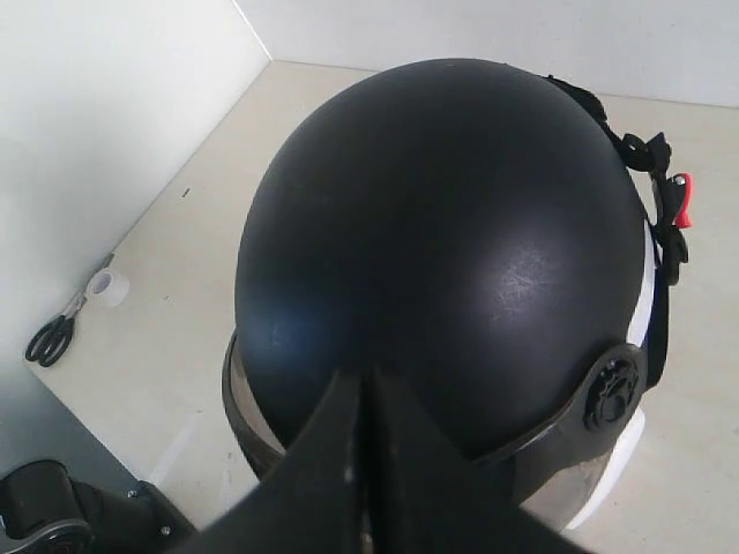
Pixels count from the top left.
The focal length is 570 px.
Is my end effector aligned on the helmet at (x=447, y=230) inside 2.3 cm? no
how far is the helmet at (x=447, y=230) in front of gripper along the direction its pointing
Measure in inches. 4.4 in
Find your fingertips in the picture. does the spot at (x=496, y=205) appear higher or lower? higher
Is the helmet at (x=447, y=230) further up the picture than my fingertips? yes
